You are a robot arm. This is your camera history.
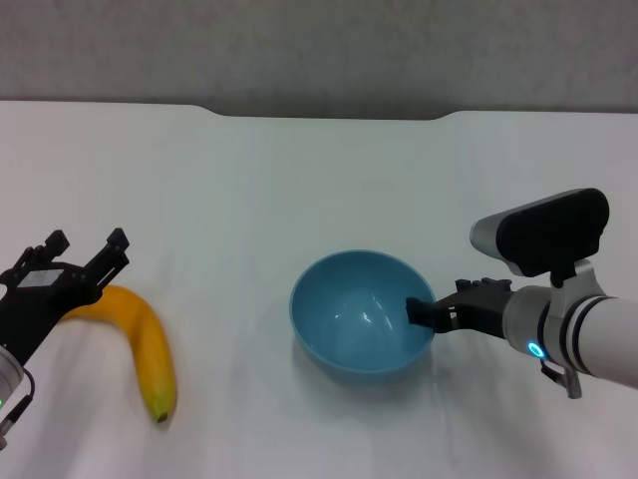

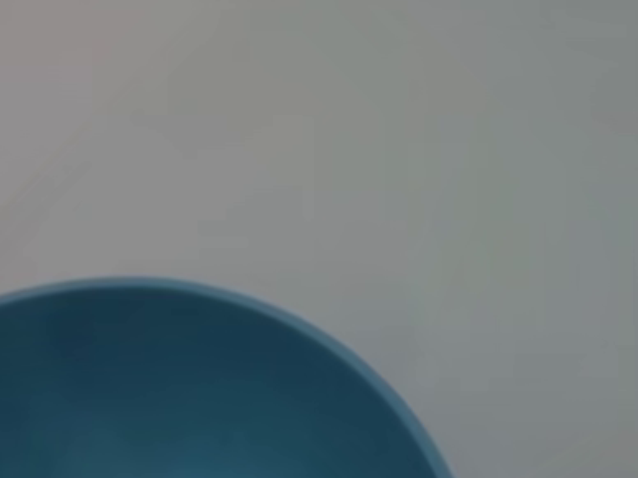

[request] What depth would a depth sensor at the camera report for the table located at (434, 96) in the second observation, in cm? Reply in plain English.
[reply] The table located at (434, 96) in the second observation sits 38.5 centimeters from the camera.
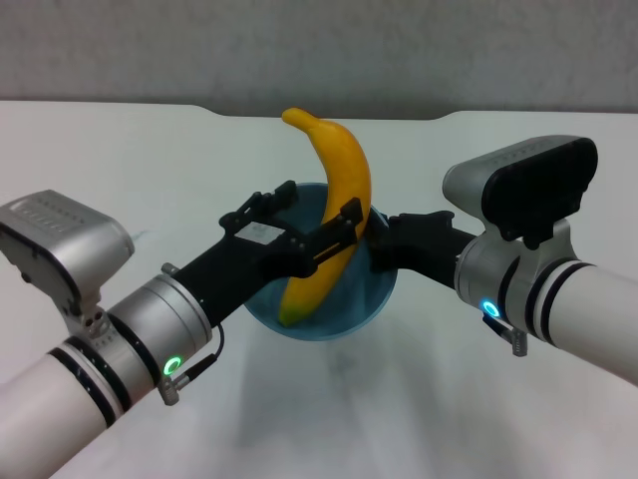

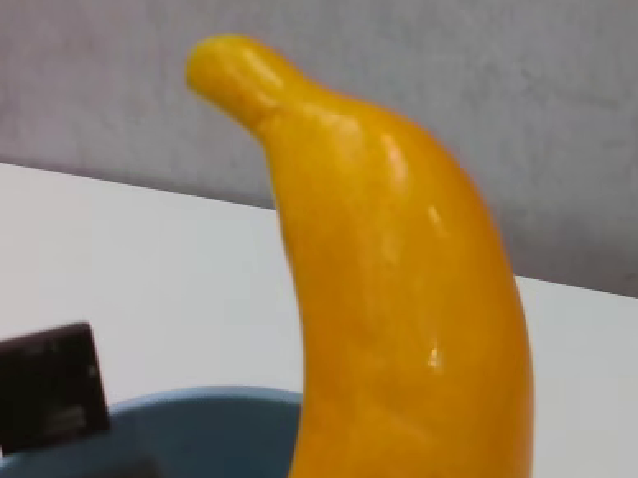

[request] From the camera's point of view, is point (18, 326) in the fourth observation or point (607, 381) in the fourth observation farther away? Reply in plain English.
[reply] Between point (18, 326) in the fourth observation and point (607, 381) in the fourth observation, the one that lies farther from the camera is point (18, 326) in the fourth observation.
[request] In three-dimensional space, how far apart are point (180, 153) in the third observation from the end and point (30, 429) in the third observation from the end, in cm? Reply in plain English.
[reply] A string stretched from point (180, 153) in the third observation from the end to point (30, 429) in the third observation from the end would measure 14.5 centimeters.
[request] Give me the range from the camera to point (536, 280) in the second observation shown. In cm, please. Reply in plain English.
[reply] Measured from the camera, point (536, 280) in the second observation shown is 31.8 centimeters away.
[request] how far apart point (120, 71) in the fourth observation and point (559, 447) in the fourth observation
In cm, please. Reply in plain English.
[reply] The distance of point (120, 71) in the fourth observation from point (559, 447) in the fourth observation is about 42.5 centimeters.
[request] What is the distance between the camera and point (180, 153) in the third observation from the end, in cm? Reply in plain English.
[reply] From where the picture was taken, point (180, 153) in the third observation from the end is about 36.9 centimeters away.
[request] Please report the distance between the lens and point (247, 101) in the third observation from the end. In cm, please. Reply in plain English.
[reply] The distance between the lens and point (247, 101) in the third observation from the end is 38.9 centimeters.
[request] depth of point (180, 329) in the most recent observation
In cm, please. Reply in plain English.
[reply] Looking through the camera, point (180, 329) in the most recent observation is about 56.3 centimeters away.
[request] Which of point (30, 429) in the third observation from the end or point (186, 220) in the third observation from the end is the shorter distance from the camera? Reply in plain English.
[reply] When point (30, 429) in the third observation from the end and point (186, 220) in the third observation from the end are compared by distance to the camera, the closer is point (30, 429) in the third observation from the end.
